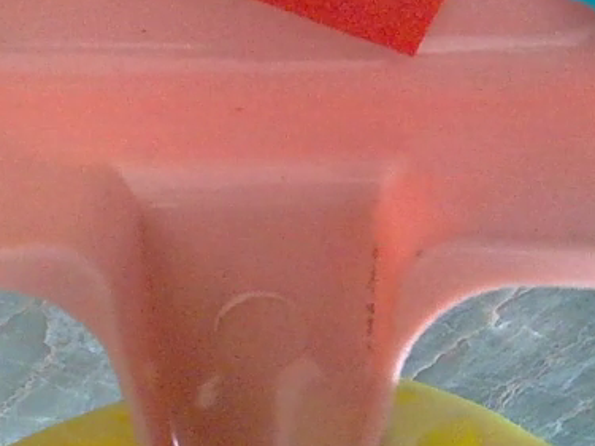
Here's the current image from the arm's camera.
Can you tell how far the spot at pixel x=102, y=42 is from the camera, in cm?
7.0 cm

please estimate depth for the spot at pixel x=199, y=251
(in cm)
6.3 cm

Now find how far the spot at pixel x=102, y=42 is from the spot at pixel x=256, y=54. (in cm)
1.8 cm

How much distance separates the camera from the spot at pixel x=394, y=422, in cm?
7.5 cm

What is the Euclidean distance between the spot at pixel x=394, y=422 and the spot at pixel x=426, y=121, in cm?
3.5 cm

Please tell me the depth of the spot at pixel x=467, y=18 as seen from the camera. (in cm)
7.3 cm

